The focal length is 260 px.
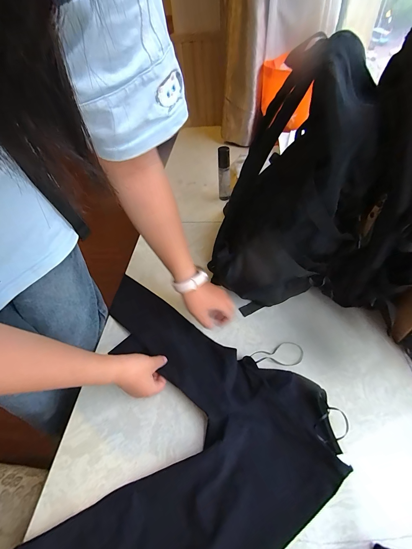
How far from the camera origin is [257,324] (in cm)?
55.1

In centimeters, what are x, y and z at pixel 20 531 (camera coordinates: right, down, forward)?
(-28.1, 39.0, 39.3)

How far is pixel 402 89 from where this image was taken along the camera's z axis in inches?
13.48

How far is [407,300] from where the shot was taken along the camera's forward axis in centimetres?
48.4

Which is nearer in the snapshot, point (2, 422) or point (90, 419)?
point (90, 419)

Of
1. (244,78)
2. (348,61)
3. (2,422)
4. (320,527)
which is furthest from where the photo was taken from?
(244,78)

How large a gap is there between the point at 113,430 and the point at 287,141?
911 millimetres

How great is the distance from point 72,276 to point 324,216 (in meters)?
0.43

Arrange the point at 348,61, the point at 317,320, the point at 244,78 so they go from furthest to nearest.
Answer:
the point at 244,78 → the point at 317,320 → the point at 348,61

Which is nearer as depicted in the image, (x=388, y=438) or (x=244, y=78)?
(x=388, y=438)

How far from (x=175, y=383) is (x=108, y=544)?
20.8 centimetres

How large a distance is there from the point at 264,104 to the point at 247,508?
1190mm

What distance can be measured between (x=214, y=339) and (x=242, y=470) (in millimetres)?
218

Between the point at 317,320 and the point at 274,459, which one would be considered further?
the point at 317,320

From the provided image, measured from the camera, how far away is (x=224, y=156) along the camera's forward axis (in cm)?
78.3

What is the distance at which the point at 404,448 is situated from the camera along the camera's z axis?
1.283 feet

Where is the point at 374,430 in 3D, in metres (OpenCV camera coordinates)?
(0.264, 0.245, 0.408)

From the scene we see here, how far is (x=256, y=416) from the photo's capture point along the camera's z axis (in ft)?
1.34

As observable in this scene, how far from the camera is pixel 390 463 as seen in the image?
378 mm

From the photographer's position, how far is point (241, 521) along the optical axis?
34.4cm

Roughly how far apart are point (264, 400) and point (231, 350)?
104 millimetres

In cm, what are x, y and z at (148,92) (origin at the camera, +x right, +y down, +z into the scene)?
(-5.9, -18.7, 26.6)

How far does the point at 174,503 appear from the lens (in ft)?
1.19
